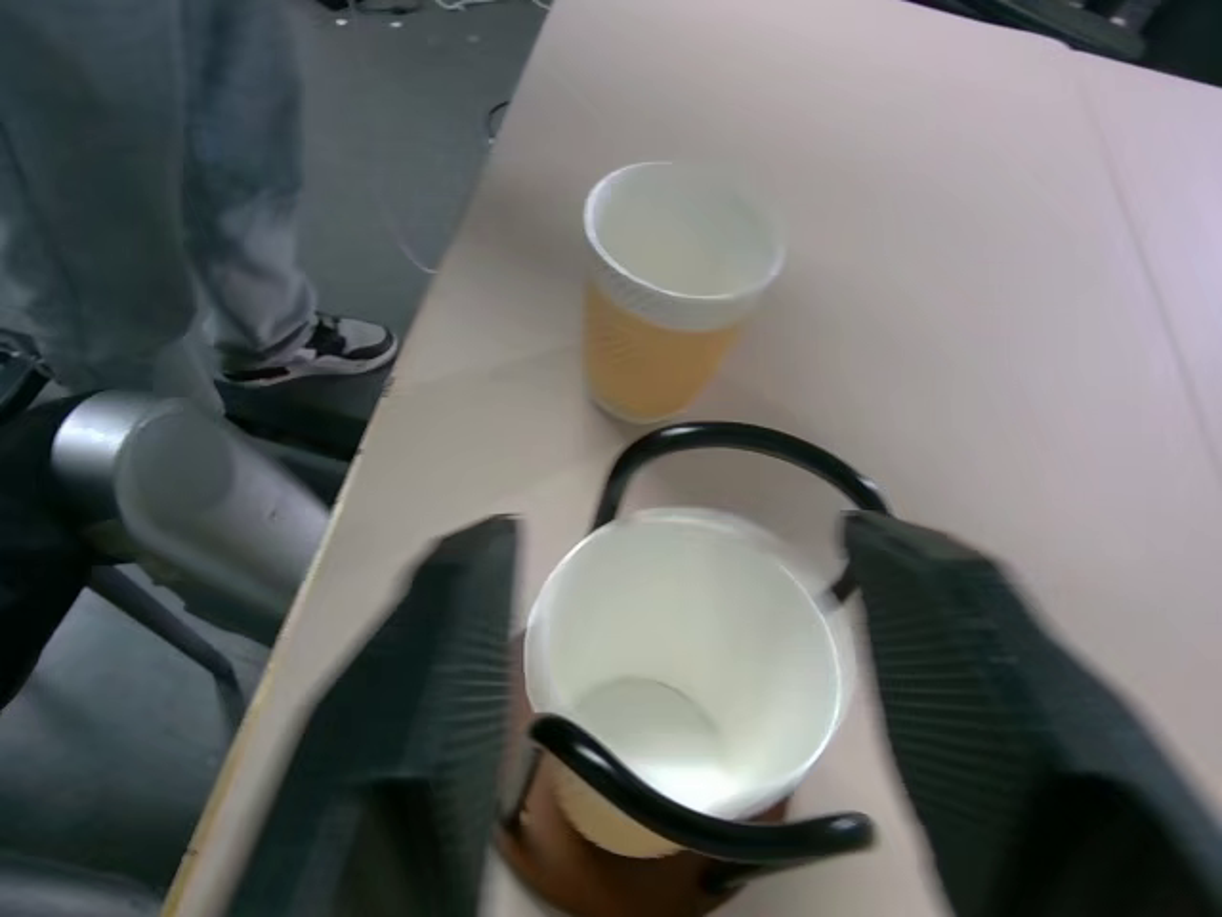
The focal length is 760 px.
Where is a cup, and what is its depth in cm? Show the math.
Location: (690, 253)
Endpoints: (684, 165), (684, 407)
Size in pixels = 407 − 165 = 242 px
Real size ≈ 9.5 cm
Distance = focal length × real size / size in pixels = 760 × 9.5 / 242 = 29.8 cm
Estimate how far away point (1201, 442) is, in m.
0.386
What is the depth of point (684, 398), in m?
0.314
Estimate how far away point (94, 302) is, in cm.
69.7
